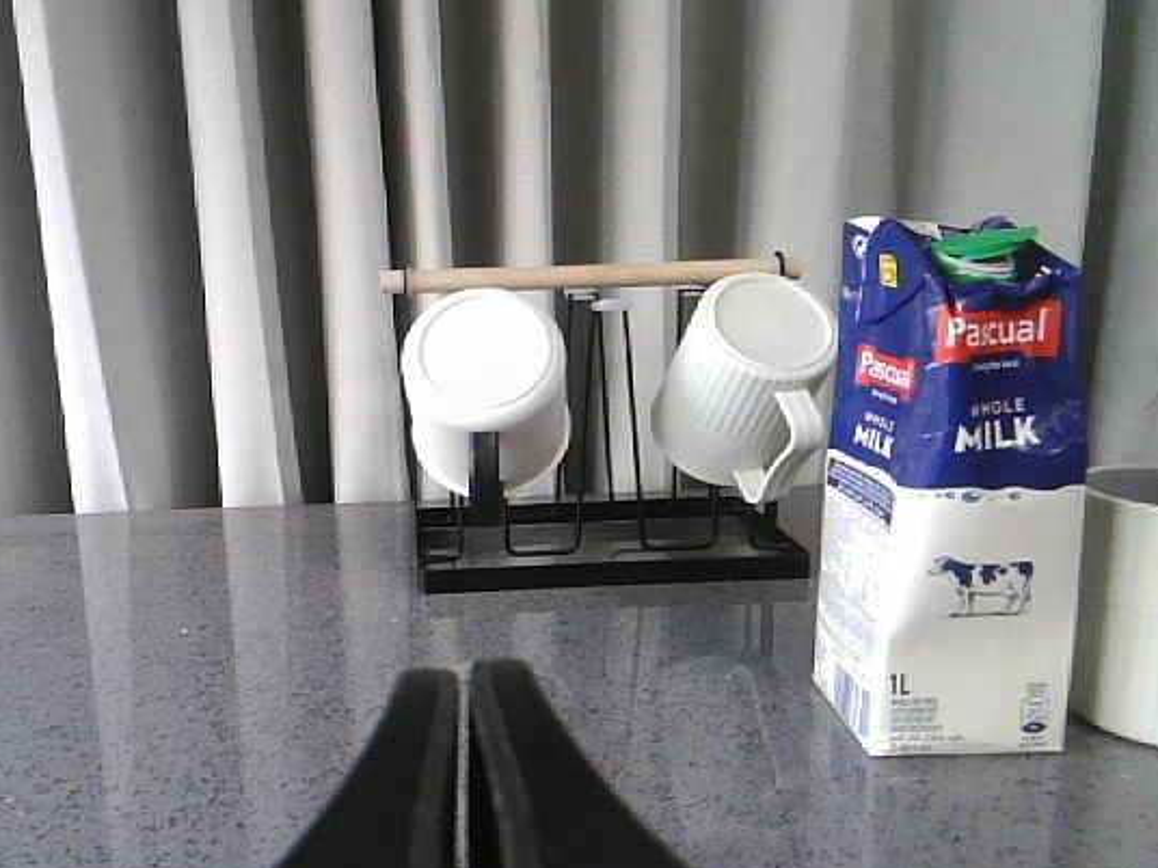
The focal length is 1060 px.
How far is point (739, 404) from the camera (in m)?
0.55
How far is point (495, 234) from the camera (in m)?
0.74
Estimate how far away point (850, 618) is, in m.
0.42
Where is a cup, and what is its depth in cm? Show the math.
Location: (733, 419)
Edge pixels: (711, 482), (801, 286)
Size in pixels = √((801 − 711)² + (482 − 286)²) = 216 px
Actual size ≈ 11.7 cm
Depth = focal length × actual size ÷ size in pixels = 1060 × 11.7 ÷ 216 = 57.4 cm
